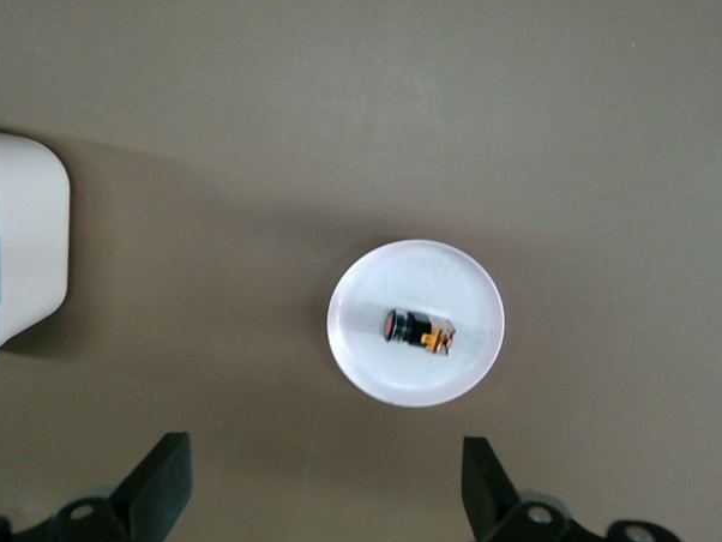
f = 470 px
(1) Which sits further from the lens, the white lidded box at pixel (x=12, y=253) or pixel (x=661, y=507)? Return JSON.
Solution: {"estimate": "pixel (x=661, y=507)"}
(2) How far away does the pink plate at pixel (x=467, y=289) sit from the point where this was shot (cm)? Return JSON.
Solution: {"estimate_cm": 49.0}
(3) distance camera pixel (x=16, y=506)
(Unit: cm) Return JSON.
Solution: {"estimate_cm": 60.1}
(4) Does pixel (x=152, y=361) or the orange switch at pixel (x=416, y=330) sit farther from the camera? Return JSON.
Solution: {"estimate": "pixel (x=152, y=361)"}
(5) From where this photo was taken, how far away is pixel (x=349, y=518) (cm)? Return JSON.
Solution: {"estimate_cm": 56.7}
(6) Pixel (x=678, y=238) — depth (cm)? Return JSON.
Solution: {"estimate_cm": 46.5}
